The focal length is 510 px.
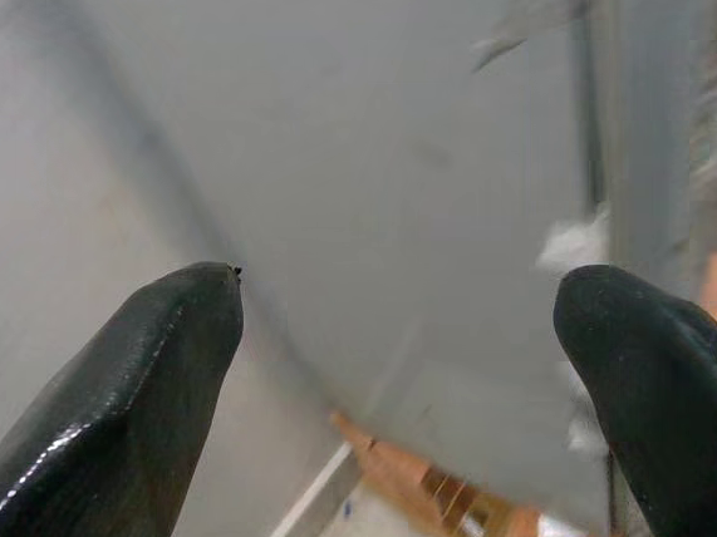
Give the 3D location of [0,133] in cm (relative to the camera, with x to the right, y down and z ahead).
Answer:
(-33.1, -12.5, 47.4)

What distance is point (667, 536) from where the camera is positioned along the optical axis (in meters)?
0.071

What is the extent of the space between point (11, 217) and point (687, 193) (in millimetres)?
558

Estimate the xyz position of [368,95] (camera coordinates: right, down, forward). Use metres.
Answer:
(0.006, -0.102, 0.300)

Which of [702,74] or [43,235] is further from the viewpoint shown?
[43,235]

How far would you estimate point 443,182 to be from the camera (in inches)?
12.24

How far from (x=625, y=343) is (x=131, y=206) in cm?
57.5

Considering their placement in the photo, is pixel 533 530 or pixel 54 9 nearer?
pixel 54 9

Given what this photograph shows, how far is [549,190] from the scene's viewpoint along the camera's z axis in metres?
0.265

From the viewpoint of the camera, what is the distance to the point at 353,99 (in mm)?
309

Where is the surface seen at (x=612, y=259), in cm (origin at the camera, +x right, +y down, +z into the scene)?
(14.0, -0.5, 27.5)

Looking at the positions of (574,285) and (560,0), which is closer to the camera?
(574,285)

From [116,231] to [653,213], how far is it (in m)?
0.521

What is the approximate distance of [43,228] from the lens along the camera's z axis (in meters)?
0.516

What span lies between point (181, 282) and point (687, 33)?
222mm

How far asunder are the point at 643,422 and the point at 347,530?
36.02 inches

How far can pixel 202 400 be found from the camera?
0.271 feet

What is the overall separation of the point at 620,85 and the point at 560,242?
0.313 ft

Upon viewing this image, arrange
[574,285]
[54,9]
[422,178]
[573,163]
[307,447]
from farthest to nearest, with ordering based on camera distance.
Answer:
[307,447] → [54,9] → [422,178] → [573,163] → [574,285]

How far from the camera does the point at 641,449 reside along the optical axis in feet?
0.252

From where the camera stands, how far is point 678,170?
23.4 cm

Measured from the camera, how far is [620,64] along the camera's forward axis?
0.207m

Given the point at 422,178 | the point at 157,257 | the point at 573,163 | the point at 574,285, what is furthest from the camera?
the point at 157,257
